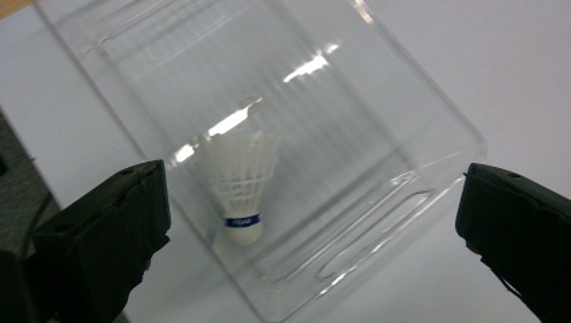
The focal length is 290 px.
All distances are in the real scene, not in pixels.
The straight-line distance between the point at x=364, y=171 and the point at x=348, y=148 is 23 millimetres.
The depth of the point at x=364, y=171 is 236 millimetres.
The point at x=348, y=148 appears at a camera distance of 239 millimetres.
The actual distance between the point at x=313, y=42 and the point at x=72, y=121 is close to 211 millimetres.
From the viewpoint of this photo, the point at x=187, y=46 is 249 millimetres away.
